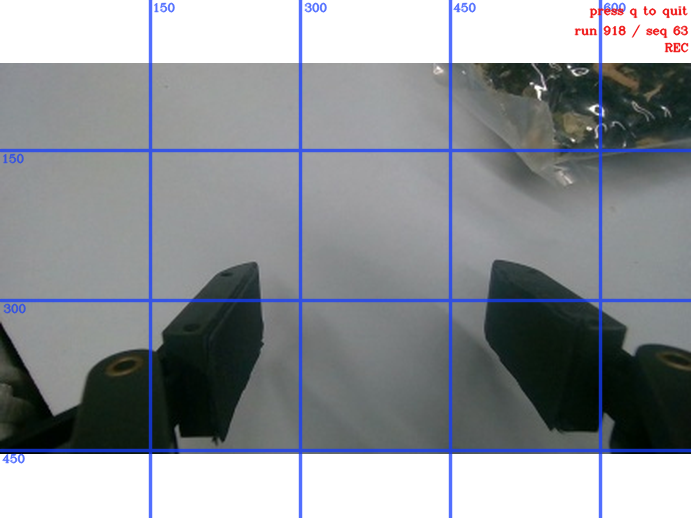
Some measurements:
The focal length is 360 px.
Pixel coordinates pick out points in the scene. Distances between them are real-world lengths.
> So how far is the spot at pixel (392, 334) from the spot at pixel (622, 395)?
Roughly 6.3 cm.
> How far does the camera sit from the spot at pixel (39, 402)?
Roughly 10.7 cm.
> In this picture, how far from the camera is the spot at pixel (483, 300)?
Roughly 11.9 cm.
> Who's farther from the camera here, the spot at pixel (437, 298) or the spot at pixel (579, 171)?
The spot at pixel (579, 171).
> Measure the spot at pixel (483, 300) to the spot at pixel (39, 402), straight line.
Roughly 14.3 cm.
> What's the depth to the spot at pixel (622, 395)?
Roughly 6.0 cm.
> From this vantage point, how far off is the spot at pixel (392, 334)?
Roughly 11.4 cm.
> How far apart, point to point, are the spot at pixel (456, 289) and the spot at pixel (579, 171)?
Roughly 7.9 cm.
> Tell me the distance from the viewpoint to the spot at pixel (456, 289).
Roughly 12.1 cm.
